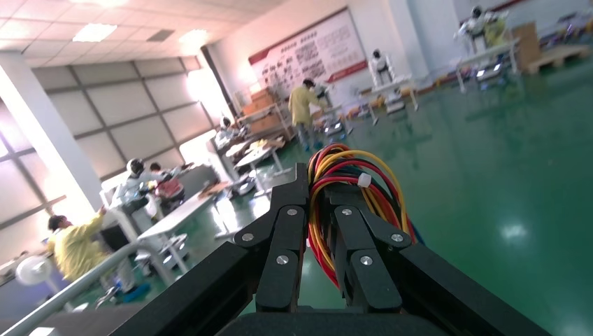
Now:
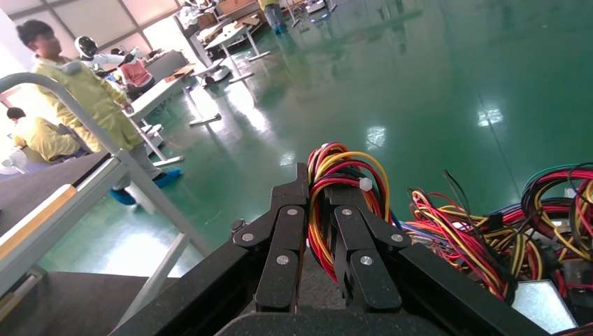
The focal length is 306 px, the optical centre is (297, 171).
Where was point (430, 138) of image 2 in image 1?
[458, 263]
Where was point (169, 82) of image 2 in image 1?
[201, 200]
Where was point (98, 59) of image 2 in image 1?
[144, 177]
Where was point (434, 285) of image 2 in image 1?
on the gripper
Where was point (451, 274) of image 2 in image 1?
on the gripper
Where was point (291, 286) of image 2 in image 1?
on the gripper
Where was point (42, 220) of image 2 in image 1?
out of view
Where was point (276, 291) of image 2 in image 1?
on the gripper
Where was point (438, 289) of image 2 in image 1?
on the gripper
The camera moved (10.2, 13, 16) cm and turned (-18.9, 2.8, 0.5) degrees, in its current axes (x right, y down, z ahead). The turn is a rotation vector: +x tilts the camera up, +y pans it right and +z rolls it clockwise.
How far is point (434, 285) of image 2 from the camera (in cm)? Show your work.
Match in image 1: it moves with the camera, so can't triangulate
Estimated depth ≈ 8.8 cm
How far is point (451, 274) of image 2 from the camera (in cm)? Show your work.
Match in image 1: it moves with the camera, so can't triangulate
Estimated depth ≈ 9.0 cm
